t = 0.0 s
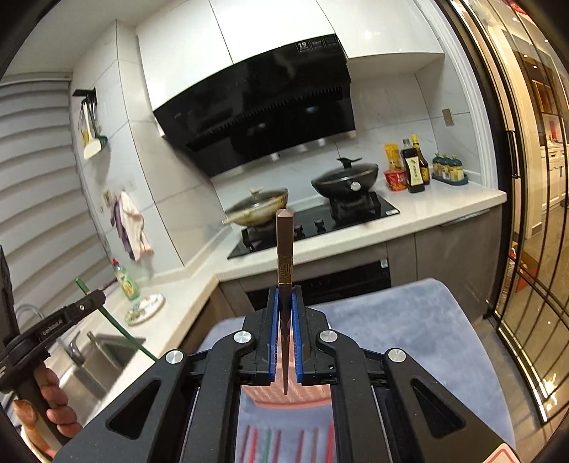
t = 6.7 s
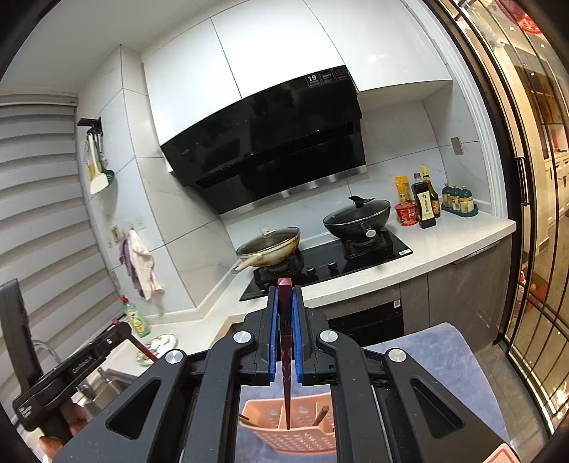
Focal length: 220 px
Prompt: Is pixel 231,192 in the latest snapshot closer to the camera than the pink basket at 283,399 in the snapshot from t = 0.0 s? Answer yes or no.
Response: No.

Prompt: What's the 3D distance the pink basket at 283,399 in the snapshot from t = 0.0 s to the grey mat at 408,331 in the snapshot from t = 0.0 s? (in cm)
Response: 28.2 centimeters.

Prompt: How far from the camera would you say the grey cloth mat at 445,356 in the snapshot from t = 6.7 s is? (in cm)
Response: 35.5 centimeters.

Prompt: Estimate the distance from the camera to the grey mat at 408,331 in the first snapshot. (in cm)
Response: 37.9 centimeters.

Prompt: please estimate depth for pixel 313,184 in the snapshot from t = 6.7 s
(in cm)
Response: 118.0 centimeters.

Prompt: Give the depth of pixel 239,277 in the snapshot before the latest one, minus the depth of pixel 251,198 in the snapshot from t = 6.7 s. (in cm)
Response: -35.2 centimeters.

